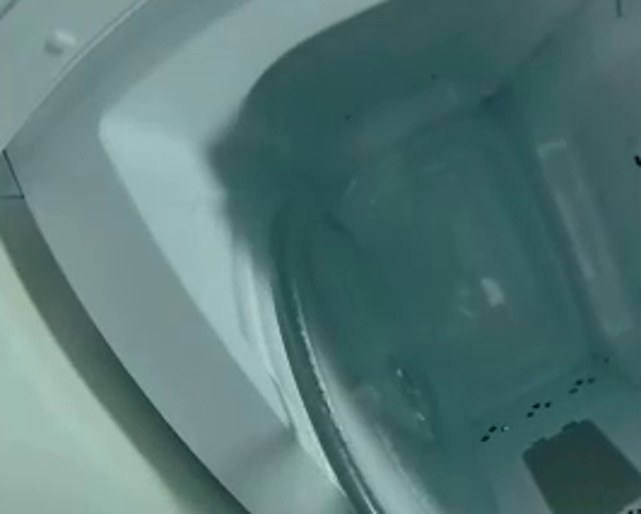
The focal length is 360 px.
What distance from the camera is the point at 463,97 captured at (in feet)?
0.895

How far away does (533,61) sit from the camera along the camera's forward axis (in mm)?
210

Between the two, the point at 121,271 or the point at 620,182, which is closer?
the point at 121,271

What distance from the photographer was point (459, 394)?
0.893 ft

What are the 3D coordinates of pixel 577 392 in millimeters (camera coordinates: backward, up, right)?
(-237, -105, 211)

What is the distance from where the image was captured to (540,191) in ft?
0.897

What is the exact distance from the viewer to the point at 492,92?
0.895 feet

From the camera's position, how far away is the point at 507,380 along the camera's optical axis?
0.269 m

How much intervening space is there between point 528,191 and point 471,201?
0.053 metres

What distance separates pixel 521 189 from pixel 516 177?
11 mm

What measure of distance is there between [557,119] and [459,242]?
0.394ft

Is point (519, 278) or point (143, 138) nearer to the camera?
point (143, 138)

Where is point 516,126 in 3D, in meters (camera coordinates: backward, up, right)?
(-0.273, 0.115, 0.150)

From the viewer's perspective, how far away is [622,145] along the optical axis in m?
0.174

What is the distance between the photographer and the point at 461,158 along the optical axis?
0.289 meters

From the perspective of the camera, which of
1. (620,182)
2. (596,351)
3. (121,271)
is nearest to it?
(121,271)

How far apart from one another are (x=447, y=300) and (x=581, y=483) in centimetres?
17.7
